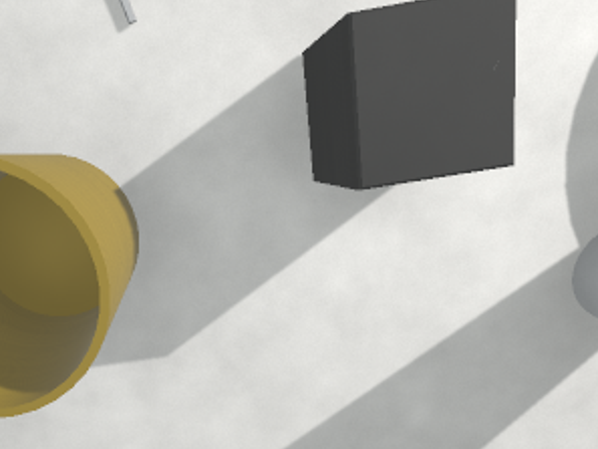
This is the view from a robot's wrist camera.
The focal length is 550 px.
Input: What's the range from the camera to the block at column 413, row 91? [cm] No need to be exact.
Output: I'd estimate 20 centimetres.
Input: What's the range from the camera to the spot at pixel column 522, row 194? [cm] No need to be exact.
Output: I'd estimate 29 centimetres.
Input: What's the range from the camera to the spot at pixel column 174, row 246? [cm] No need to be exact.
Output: I'd estimate 26 centimetres.
